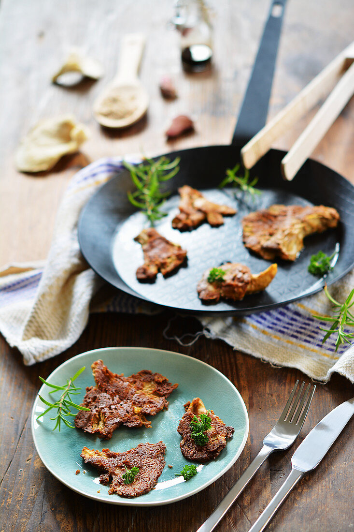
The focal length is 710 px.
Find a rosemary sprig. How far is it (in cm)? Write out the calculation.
Pixel: (151, 185)
Edge pixels: (151, 225), (160, 157)
Apparent size = sqrt((160 - 151)^2 + (225 - 157)^2) = 69 px
Actual size ≈ 8.1 cm
Distance from the camera = focal length * actual size / apparent size = 710 * 8.1 / 69 = 83.3 cm
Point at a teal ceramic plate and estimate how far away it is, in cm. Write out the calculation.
Pixel: (160, 429)
Edge pixels: (35, 441), (245, 409)
Apparent size = sqrt((245 - 35)^2 + (441 - 409)^2) = 212 px
Actual size ≈ 19.4 cm
Distance from the camera = focal length * actual size / apparent size = 710 * 19.4 / 212 = 65.0 cm
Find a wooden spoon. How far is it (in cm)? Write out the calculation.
Pixel: (124, 89)
Edge pixels: (114, 127), (138, 33)
Apparent size = sqrt((138 - 114)^2 + (127 - 33)^2) = 97 px
Actual size ≈ 13.5 cm
Distance from the camera = focal length * actual size / apparent size = 710 * 13.5 / 97 = 98.8 cm
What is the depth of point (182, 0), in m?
0.997
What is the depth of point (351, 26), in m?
1.083
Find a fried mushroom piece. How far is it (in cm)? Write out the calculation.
Pixel: (122, 400)
Edge pixels: (75, 418), (177, 384)
Apparent size = sqrt((177 - 75)^2 + (418 - 384)^2) = 108 px
Actual size ≈ 10.0 cm
Distance from the camera = focal length * actual size / apparent size = 710 * 10.0 / 108 = 65.7 cm
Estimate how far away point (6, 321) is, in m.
0.746
